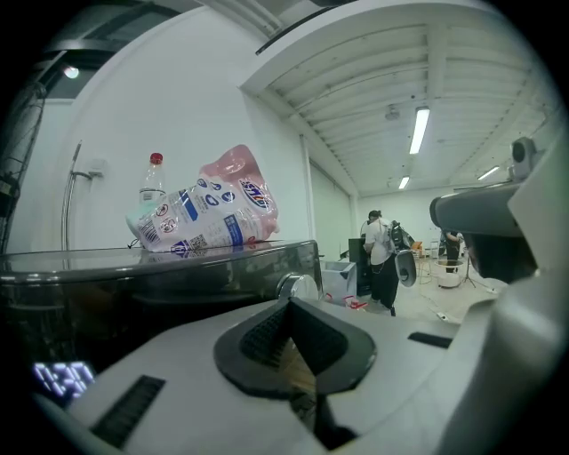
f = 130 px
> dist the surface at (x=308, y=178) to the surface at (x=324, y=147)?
About 3.6ft
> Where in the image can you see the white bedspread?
I don't see any white bedspread in this image.
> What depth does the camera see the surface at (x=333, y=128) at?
About 6.1ft
